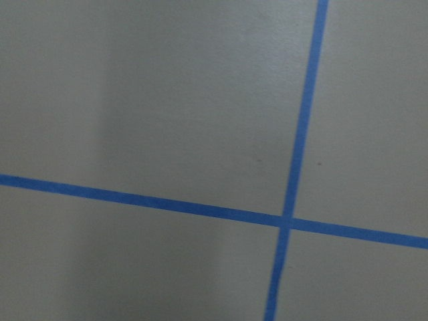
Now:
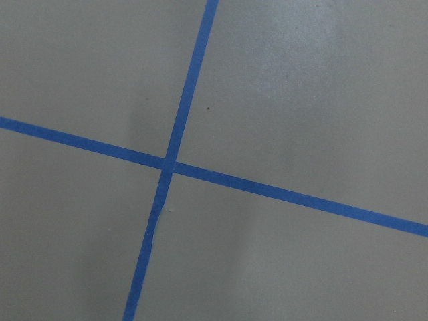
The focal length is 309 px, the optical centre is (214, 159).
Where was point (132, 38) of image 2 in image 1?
[188, 88]
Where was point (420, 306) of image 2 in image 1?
out of view
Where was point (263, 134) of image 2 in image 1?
[321, 177]
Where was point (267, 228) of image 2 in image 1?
[330, 268]
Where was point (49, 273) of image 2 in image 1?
out of view
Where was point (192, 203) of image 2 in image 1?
[256, 248]
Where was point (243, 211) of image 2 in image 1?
[306, 253]
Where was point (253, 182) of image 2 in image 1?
[313, 224]
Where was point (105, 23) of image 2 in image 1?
[161, 75]
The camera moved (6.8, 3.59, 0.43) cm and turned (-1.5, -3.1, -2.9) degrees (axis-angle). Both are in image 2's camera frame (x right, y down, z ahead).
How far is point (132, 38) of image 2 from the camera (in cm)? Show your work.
Match in image 1: (188, 88)
Lens distortion: small
Without the rotation = (188, 88) rotated by (1.5, 3.1, 2.9) degrees = (208, 79)
Shift in x = 208 - 132 = 76 px
Pixels from centre = 208 - 214 = -6 px
Depth = (focal length × move right - pixels from centre × move ahead) / shift = (309 × 6.8 - (-6) × 0.43) / 76 = (2101.2 - (-2.58)) / 76 = 2103.78 / 76 = 27.7 cm
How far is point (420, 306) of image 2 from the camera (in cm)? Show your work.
Match in image 1: out of view, so can't triangulate
Estimated depth ≈ 26.6 cm
